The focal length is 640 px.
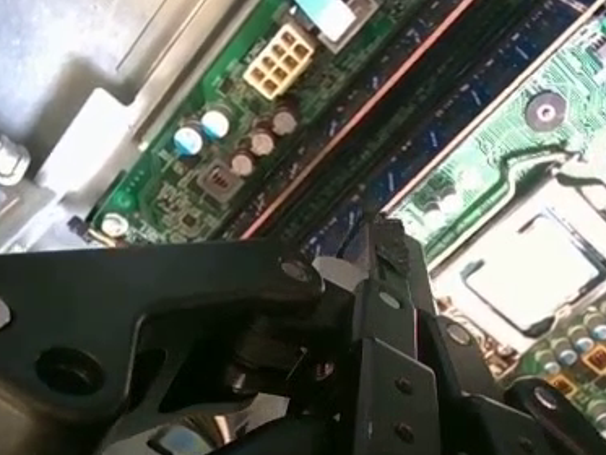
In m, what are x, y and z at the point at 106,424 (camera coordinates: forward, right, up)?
(0.068, -0.021, -0.021)

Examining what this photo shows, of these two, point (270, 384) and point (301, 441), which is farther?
point (270, 384)

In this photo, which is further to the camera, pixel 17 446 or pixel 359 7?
pixel 359 7

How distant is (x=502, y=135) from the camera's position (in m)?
0.19

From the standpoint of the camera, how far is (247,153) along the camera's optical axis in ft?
0.61

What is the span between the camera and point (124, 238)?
0.712ft

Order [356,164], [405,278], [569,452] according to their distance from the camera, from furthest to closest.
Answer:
[356,164] → [405,278] → [569,452]

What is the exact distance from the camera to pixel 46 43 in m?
0.21

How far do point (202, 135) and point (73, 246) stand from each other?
0.07m

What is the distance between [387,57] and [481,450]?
0.376 feet

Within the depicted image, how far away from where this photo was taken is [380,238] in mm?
145

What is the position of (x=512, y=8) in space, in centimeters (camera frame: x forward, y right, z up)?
(17.0, 5.6, 5.8)

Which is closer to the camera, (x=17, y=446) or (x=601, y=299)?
(x=17, y=446)

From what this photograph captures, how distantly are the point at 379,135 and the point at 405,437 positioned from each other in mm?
121

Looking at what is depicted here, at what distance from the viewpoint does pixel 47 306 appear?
77mm

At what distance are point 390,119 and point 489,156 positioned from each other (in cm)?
3.4

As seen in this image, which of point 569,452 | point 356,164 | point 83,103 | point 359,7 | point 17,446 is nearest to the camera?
point 17,446

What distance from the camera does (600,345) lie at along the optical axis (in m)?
0.21

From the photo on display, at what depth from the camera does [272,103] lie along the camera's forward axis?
188mm

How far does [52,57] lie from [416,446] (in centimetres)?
18.0

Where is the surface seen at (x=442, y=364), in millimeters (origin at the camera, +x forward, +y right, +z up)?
(109, 24, -24)

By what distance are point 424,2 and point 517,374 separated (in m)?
0.13

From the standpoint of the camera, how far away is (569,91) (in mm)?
183
